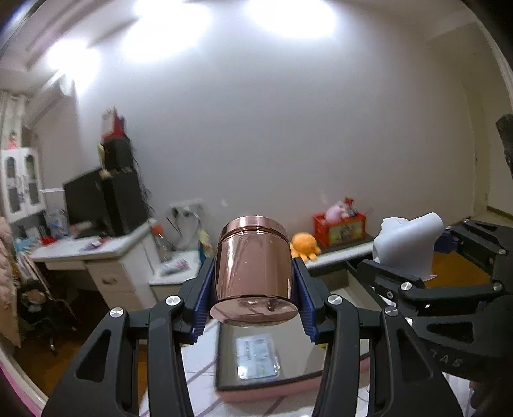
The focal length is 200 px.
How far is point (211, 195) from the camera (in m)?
1.27
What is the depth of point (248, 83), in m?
1.11
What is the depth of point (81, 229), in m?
1.19
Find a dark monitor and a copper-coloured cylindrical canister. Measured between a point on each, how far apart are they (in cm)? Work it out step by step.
Dark monitor: at (82, 191), depth ≈ 104.1 cm
Copper-coloured cylindrical canister: at (253, 259), depth ≈ 9.2 cm
Difference in the image plane ≈ 123.9 cm
Depth difference = 104.1 - 9.2 = 94.9 cm
Distance = √(difference in the image plane² + depth difference²) = √(123.9² + 94.9²) = 156.1 cm
